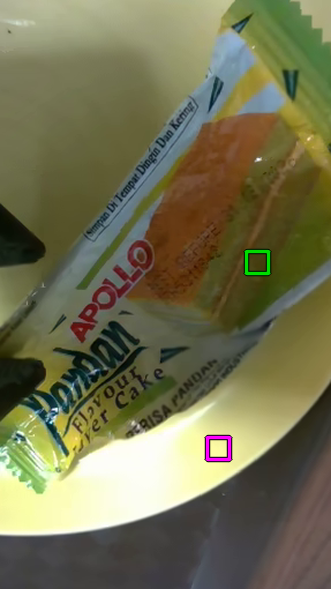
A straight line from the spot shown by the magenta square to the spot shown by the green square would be 0.052 metres long.
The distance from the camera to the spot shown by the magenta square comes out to 0.103 metres.
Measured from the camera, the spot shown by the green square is 0.089 metres away.
